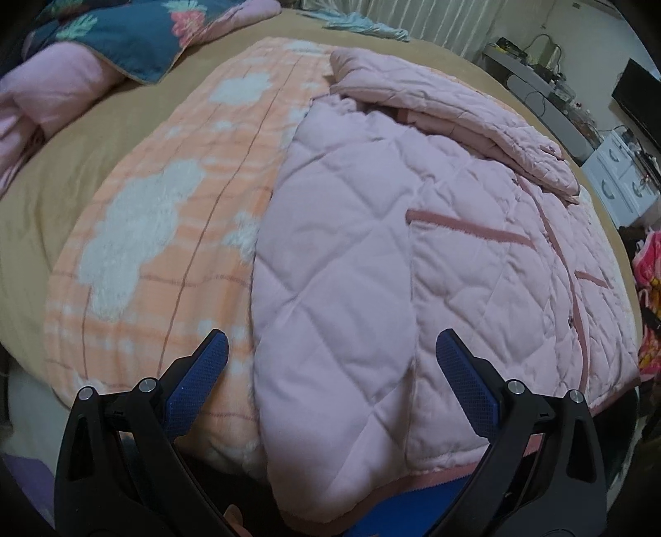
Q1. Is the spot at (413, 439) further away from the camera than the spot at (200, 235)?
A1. Nope.

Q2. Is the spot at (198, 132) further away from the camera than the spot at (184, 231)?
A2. Yep.

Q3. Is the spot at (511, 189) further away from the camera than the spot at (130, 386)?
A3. Yep.

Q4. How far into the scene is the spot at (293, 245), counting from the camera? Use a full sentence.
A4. Looking through the camera, the spot at (293, 245) is about 13.6 centimeters away.

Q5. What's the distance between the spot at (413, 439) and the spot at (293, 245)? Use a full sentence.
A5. Measured point to point, the spot at (413, 439) and the spot at (293, 245) are 12.8 centimeters apart.

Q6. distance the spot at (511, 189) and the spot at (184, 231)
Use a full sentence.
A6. The actual distance between the spot at (511, 189) and the spot at (184, 231) is close to 33.8 centimeters.

